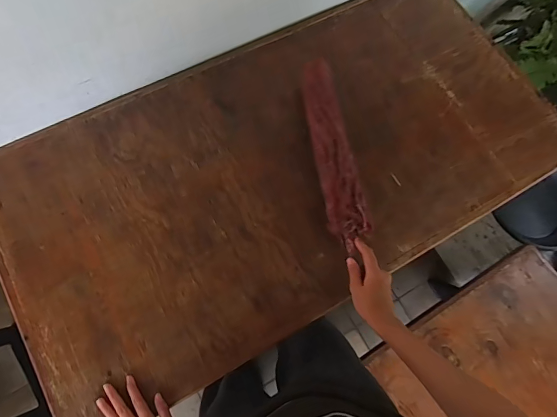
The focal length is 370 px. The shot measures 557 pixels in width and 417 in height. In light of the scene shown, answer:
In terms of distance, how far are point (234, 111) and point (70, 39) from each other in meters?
0.319

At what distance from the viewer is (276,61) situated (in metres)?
0.792

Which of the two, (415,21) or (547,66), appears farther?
(547,66)

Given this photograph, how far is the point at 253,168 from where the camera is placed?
2.350 ft

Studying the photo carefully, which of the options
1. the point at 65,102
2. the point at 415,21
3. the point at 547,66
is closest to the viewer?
the point at 65,102

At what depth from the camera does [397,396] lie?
34.25 inches

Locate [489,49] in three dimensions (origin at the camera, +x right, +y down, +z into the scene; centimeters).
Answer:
(47.2, -36.2, 91.2)

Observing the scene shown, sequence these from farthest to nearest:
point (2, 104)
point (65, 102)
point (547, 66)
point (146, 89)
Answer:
point (547, 66) → point (146, 89) → point (65, 102) → point (2, 104)

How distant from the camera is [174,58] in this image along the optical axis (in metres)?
0.737

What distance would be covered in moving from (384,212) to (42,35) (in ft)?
2.149

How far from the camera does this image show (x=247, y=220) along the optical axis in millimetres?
679

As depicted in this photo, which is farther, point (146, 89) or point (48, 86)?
point (146, 89)

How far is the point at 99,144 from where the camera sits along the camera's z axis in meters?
0.670

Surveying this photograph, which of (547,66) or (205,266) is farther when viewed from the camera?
(547,66)

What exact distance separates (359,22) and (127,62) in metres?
0.519

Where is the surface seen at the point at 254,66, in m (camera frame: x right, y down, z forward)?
(-0.055, -0.301, 0.789)

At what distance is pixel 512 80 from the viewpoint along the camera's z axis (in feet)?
2.909

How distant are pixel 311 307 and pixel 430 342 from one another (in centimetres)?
42.7

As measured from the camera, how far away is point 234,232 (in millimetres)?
667

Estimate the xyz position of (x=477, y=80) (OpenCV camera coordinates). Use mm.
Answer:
(443, -290, 907)

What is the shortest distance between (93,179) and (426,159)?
2.129ft

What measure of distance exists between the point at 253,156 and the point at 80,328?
0.435 m

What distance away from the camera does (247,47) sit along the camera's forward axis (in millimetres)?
821
